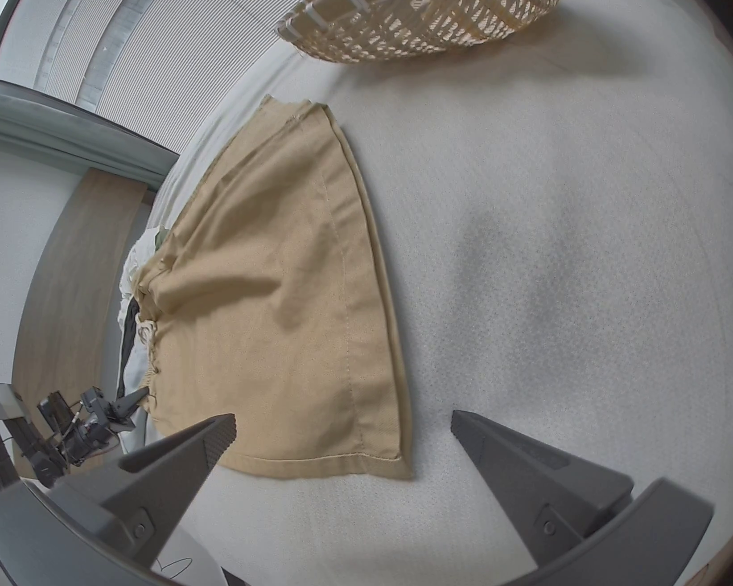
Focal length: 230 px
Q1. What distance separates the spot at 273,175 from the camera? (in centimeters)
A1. Approximately 14 centimeters.

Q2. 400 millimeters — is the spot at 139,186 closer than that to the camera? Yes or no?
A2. No.

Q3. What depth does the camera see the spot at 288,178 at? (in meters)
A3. Approximately 0.14 meters.

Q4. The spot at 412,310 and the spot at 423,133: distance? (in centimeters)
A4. Approximately 10 centimeters.

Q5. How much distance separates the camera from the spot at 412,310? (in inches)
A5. Approximately 4 inches.

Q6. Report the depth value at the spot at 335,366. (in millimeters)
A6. Approximately 106 millimeters.

